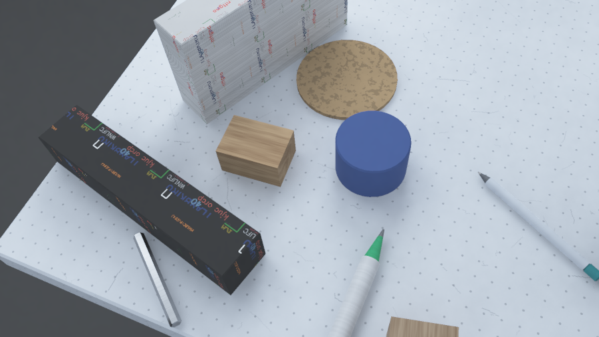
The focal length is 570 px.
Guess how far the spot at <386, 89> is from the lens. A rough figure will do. 0.49 m.
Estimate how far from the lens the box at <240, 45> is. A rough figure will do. 0.45 m.
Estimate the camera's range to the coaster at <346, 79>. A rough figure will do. 0.50 m.
